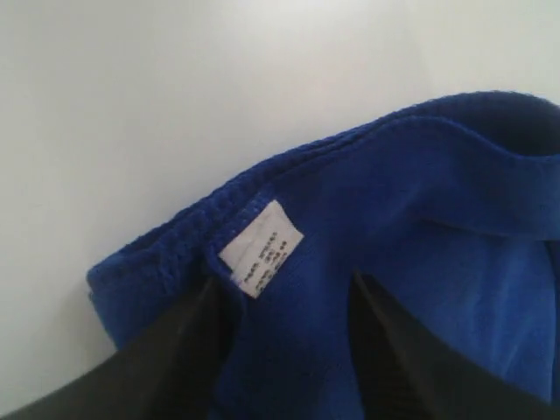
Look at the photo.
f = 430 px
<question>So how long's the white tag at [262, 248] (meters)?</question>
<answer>0.027 meters.</answer>
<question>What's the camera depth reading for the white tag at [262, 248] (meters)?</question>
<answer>0.131 meters.</answer>
